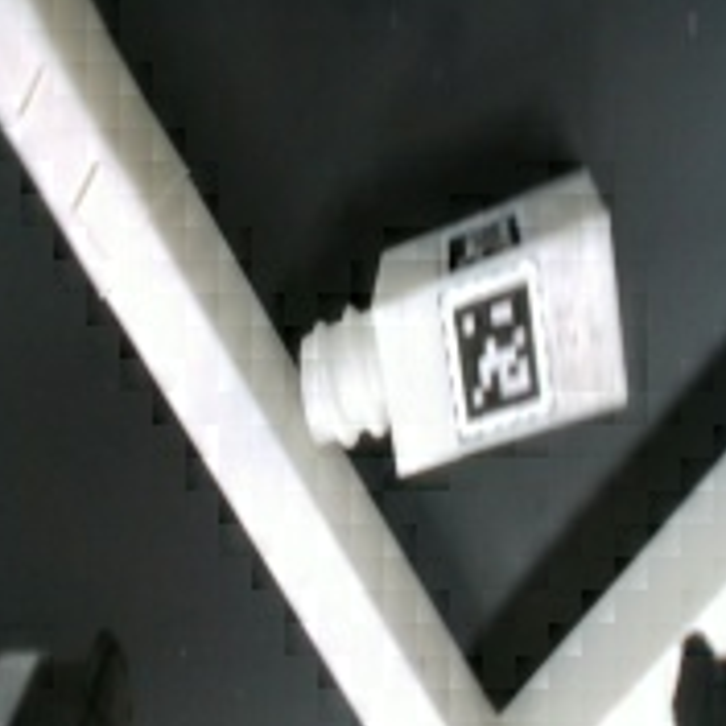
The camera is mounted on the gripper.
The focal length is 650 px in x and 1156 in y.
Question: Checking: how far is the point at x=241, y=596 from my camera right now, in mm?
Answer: around 236 millimeters

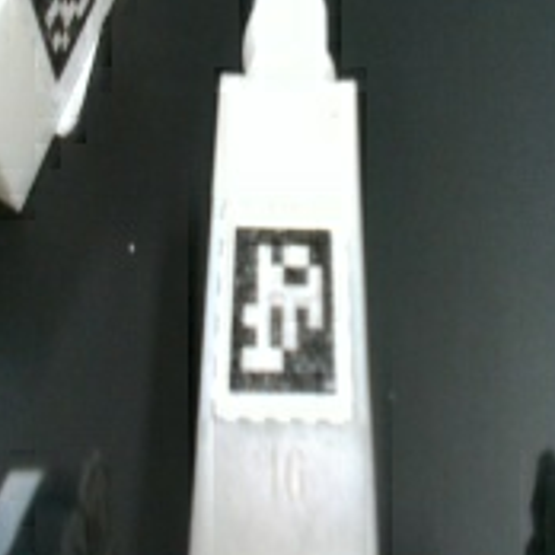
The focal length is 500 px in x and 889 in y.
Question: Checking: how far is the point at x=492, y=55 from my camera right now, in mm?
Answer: around 151 millimeters

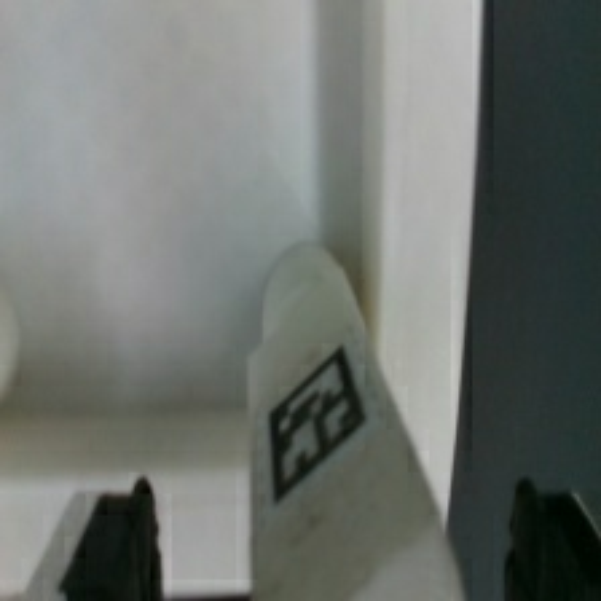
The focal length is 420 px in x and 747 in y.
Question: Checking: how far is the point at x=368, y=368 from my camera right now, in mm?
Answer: around 92 millimeters

